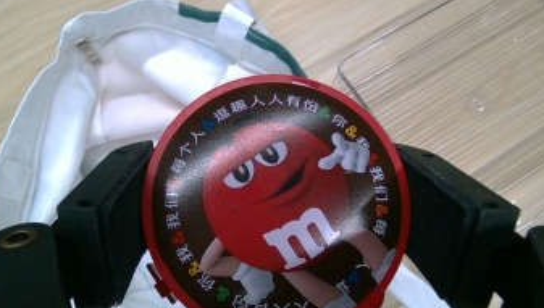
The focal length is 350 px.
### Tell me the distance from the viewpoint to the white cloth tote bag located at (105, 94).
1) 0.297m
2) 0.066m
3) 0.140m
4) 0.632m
1

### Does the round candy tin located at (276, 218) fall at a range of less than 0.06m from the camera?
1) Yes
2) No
2

